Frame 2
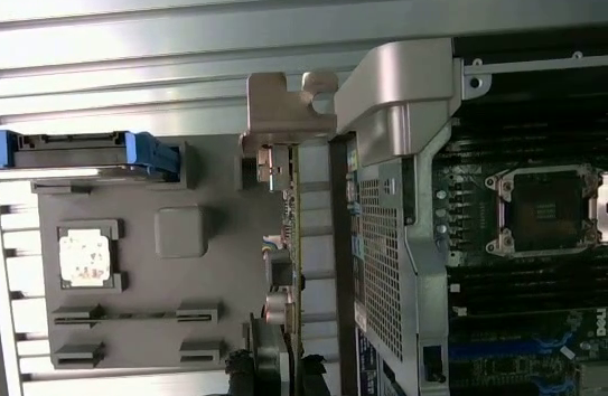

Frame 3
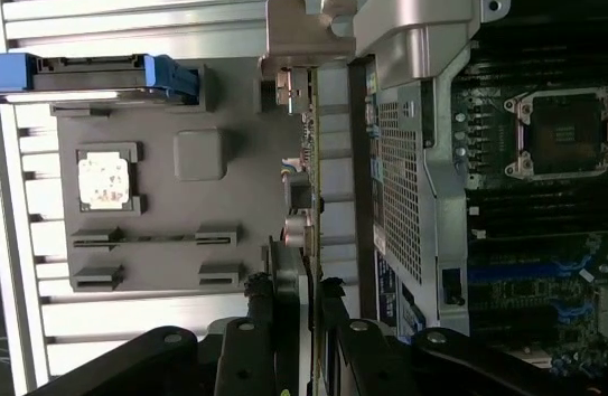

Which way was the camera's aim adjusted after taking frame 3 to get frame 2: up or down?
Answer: up
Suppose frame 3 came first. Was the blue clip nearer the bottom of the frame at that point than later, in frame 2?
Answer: no
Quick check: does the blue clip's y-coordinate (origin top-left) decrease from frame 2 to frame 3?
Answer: yes
